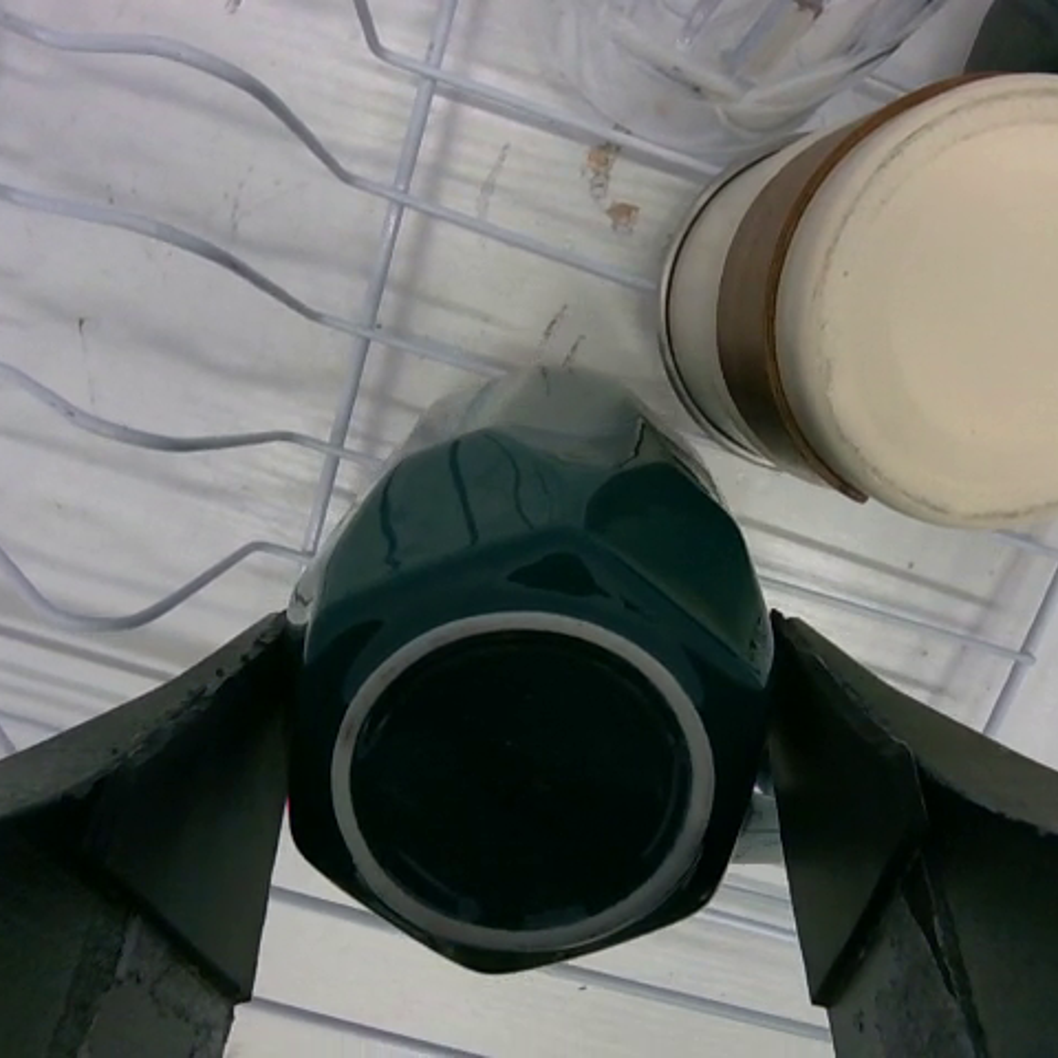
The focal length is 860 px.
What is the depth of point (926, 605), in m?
0.24
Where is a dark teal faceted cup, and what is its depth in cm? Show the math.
Location: (525, 761)
Edges: (300, 671), (768, 671)
Apparent size = 768 - 300 = 468 px
Actual size ~ 5.7 cm
Depth = focal length * actual size / apparent size = 860 * 5.7 / 468 = 10.5 cm
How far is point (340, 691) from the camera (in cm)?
10.1
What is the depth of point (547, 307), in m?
0.22
